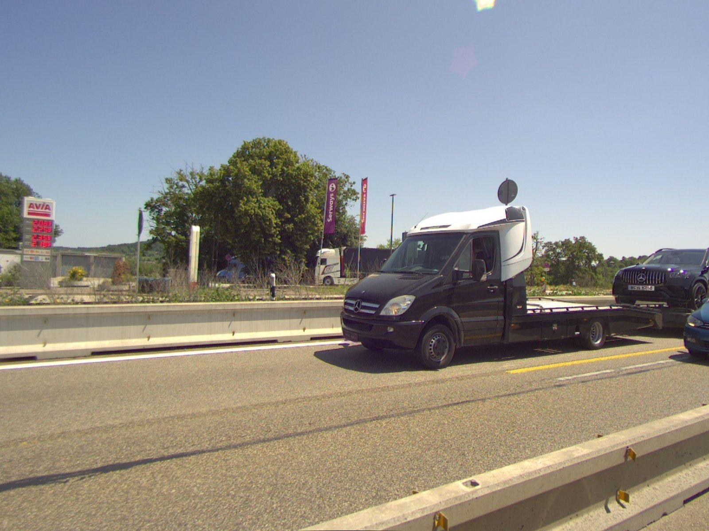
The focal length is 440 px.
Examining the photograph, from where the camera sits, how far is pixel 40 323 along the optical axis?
6.87m

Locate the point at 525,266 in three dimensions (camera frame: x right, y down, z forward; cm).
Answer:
(306, 1, 784)

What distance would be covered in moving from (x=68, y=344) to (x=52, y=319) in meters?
0.44

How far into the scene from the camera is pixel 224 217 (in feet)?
104

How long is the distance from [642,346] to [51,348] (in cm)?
1109

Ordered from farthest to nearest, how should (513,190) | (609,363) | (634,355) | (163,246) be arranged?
(163,246)
(513,190)
(634,355)
(609,363)

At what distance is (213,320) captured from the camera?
827cm

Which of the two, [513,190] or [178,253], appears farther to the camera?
[178,253]

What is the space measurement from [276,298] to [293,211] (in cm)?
2390

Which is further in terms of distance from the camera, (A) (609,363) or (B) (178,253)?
(B) (178,253)

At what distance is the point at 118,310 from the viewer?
744cm

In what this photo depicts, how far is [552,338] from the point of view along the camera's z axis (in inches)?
385

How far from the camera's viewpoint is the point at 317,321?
9.44m

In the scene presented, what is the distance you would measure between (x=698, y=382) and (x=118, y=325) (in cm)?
901

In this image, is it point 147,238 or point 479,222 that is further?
point 147,238

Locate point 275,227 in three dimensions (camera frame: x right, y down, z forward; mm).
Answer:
(-5522, -2568, 30553)

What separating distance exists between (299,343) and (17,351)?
4.49 meters

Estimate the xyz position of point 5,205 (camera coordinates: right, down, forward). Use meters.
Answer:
(-37.08, -6.15, 46.01)

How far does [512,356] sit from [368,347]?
8.37ft

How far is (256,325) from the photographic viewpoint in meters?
8.69

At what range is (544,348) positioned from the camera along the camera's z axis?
343 inches

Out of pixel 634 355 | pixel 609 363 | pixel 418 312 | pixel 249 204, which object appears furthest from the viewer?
pixel 249 204

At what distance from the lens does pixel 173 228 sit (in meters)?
48.7
